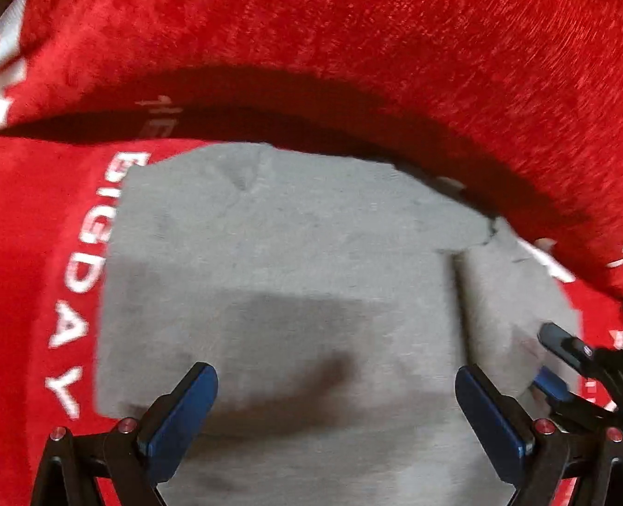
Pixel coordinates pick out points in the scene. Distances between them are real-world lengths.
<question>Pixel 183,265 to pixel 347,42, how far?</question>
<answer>Close to 17.9cm.</answer>
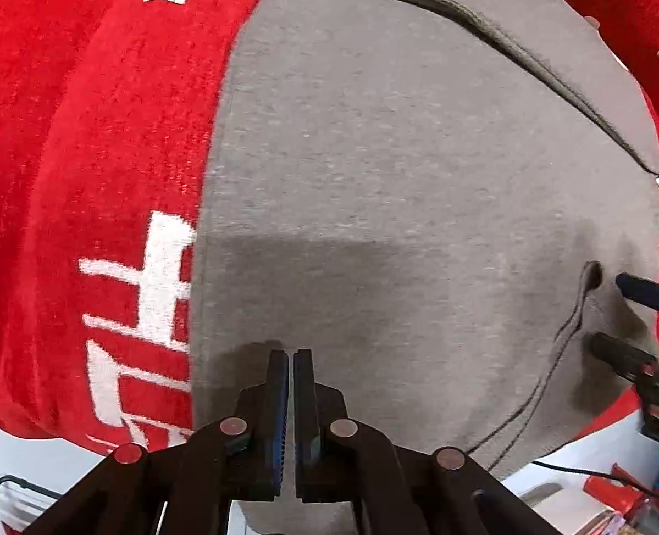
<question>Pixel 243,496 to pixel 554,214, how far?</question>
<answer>Close to 18.1cm.</answer>
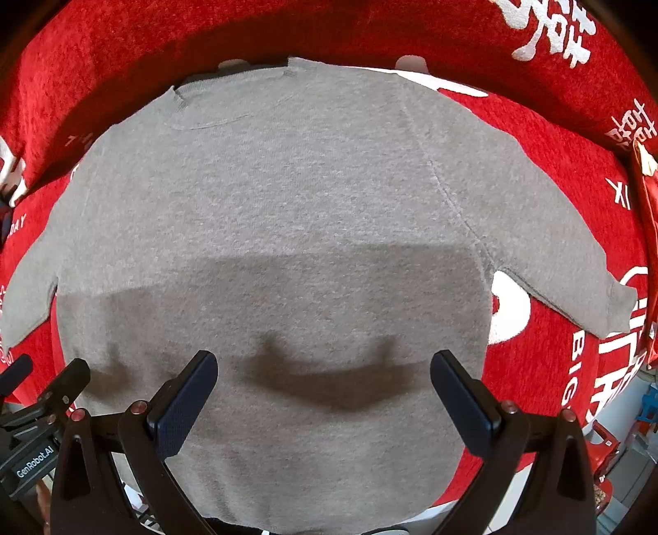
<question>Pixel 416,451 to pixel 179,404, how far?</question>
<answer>Close to 18.3cm.</answer>
